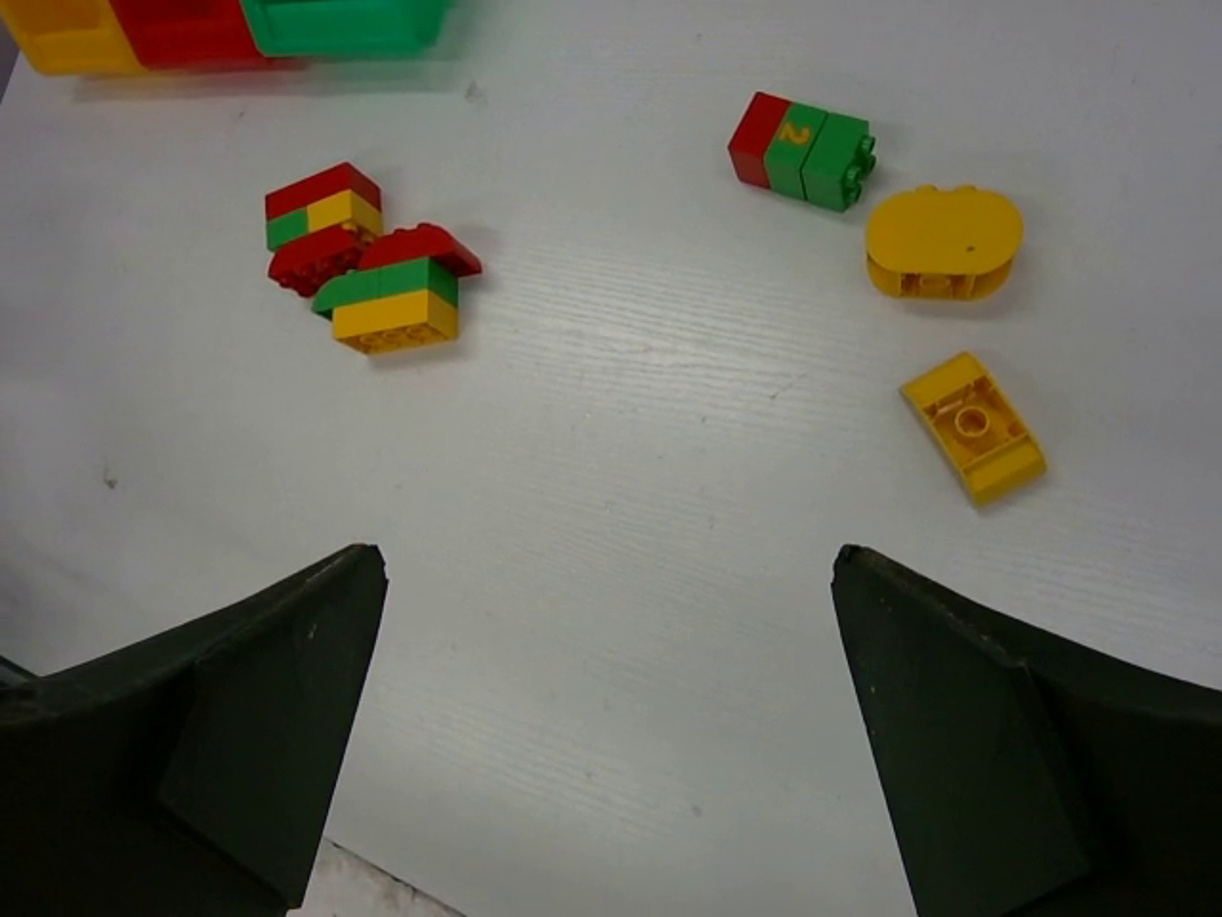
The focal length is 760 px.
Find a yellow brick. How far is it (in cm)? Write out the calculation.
Position in the image: (346, 209)
Edges: (308, 209), (380, 214)
Apparent span = √((380 - 308)² + (214 - 209)²) = 72 px
True span ≈ 4.2 cm
Distance from the camera = focal length · true span / apparent span = 760 · 4.2 / 72 = 44.3 cm
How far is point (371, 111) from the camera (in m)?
0.490
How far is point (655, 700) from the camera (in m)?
0.357
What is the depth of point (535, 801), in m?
0.368
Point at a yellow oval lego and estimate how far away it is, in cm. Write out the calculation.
Position in the image: (936, 243)
Edges: (945, 190), (945, 297)
Apparent span = 297 - 190 = 107 px
True span ≈ 4.6 cm
Distance from the camera = focal length · true span / apparent span = 760 · 4.6 / 107 = 32.7 cm
